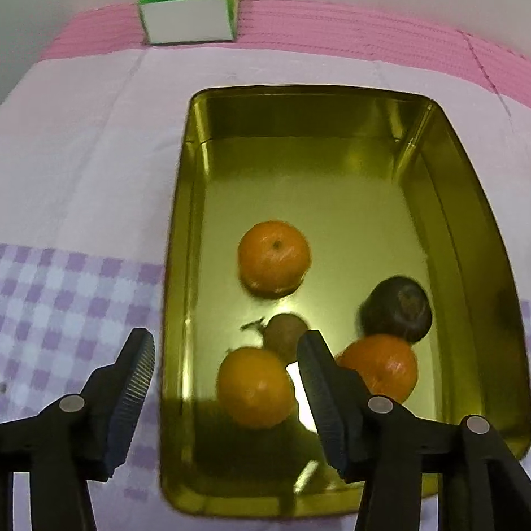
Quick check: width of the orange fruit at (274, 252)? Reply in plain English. 3.8cm wide.
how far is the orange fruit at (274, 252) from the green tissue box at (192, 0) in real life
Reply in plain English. Somewhere around 27.1cm.
